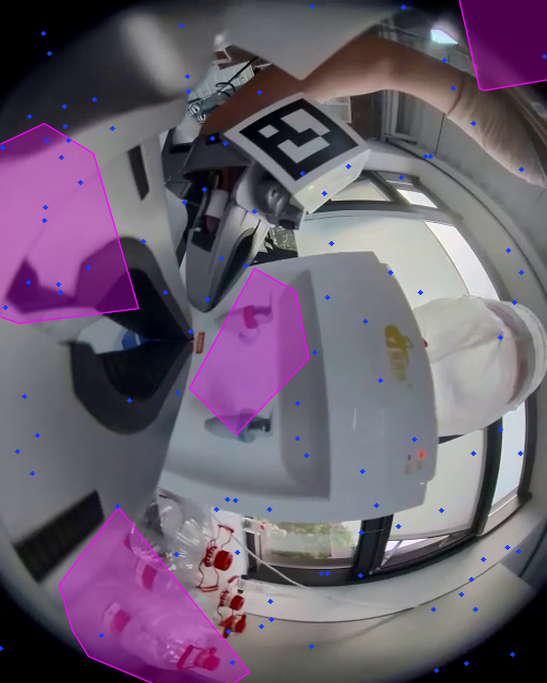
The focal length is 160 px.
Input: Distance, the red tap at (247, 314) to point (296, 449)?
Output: 14.0cm.
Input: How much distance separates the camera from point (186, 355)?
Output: 9.3cm.
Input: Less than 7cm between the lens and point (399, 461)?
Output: No.
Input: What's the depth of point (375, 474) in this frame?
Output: 9.5cm.
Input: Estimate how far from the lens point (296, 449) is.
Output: 12.5cm.
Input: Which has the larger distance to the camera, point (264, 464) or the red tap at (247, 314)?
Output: The red tap at (247, 314).
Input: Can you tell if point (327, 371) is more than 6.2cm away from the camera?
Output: Yes.
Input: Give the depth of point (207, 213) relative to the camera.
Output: 9.5cm.
